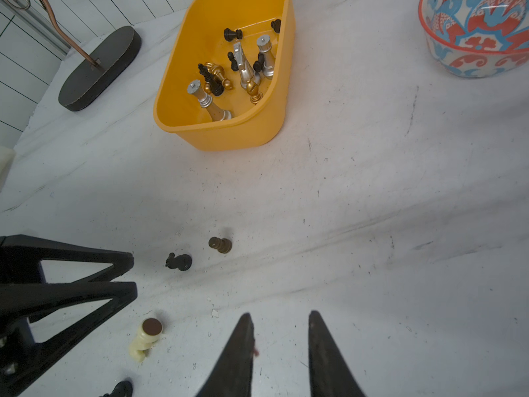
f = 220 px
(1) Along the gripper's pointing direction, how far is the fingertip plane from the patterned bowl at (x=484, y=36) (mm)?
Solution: That'd be 207 mm.
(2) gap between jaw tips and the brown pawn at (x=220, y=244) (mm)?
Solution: Distance is 153 mm.
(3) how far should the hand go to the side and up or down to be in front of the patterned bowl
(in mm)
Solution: 205 mm to the right and 124 mm up, roughly.
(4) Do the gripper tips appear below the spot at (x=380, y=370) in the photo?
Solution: No.
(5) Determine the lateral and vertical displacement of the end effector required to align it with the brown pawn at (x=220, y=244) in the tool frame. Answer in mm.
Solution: The sideways and vertical offset from the gripper's axis to the brown pawn at (x=220, y=244) is 63 mm to the left and 58 mm down.
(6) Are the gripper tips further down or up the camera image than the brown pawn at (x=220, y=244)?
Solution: In the camera image, the gripper tips appear further down.
